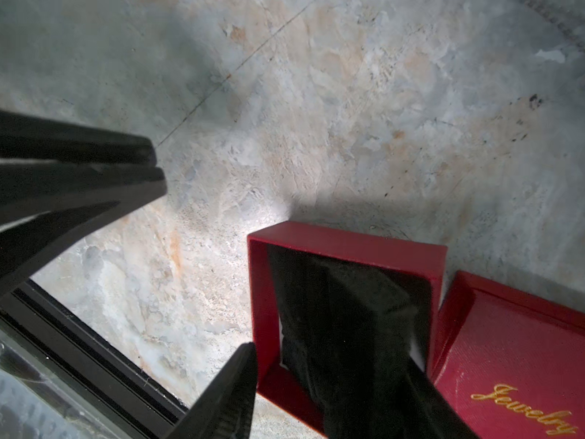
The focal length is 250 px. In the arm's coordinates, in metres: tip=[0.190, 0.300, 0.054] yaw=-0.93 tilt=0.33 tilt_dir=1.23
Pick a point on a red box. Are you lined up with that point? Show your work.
Red box: pixel (538, 371)
Where the gripper would land: (331, 295)
Error right in the image ≈ 0.094 m
Error up in the image ≈ -0.014 m
Image right, in the arm's axes = (cos(yaw), sin(yaw)) = (cos(-0.93), sin(-0.93)) = (0.598, -0.802)
Image up, in the arm's axes = (-sin(yaw), cos(yaw)) = (0.802, 0.598)
Move = error right × image right + error up × image up = 0.094 × (0.598, -0.802) + (-0.014) × (0.802, 0.598) = (0.045, -0.084) m
Target = tip + move = (0.190, 0.300) + (0.045, -0.084) = (0.235, 0.216) m
Length of the move = √(0.045² + (-0.084)²) = 0.095 m
Lined up (within 0.02 m)? 0.095 ≥ 0.02, so no
